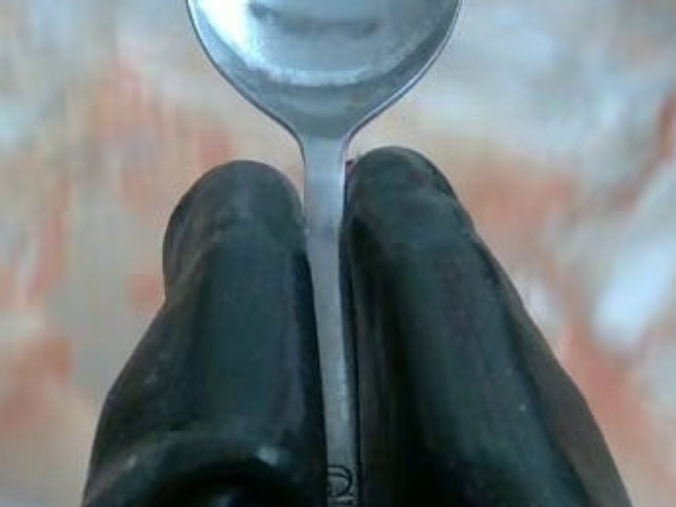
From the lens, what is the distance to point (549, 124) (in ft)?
1.189

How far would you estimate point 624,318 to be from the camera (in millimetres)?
253

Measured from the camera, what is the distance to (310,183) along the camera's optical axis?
0.111 metres

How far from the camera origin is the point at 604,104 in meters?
0.384

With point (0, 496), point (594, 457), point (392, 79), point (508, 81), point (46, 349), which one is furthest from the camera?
point (508, 81)

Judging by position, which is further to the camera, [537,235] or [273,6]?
[537,235]

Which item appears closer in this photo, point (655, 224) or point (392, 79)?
point (392, 79)

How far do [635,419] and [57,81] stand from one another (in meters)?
0.291

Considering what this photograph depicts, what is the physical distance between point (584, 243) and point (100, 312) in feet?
0.554

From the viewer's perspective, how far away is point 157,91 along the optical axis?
1.194 feet

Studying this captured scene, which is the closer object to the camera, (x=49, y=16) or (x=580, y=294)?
(x=580, y=294)

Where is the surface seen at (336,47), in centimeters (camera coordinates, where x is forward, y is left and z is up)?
(11.4, 0.1, 2.9)

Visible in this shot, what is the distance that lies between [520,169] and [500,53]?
0.416 ft

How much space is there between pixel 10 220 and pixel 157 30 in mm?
189

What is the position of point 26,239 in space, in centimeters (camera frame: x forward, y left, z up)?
(26.5, 10.7, 0.4)

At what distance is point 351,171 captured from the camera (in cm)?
10.8

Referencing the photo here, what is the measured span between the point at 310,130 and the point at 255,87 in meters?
0.011

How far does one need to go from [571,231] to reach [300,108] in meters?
0.199

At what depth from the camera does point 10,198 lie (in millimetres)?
286

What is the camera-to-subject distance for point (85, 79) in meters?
0.372

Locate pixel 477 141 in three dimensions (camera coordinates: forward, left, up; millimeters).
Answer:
(344, -59, 47)

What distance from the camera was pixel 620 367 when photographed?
23.4cm

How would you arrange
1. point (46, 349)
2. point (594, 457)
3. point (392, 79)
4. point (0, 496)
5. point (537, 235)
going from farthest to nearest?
point (537, 235)
point (46, 349)
point (0, 496)
point (392, 79)
point (594, 457)
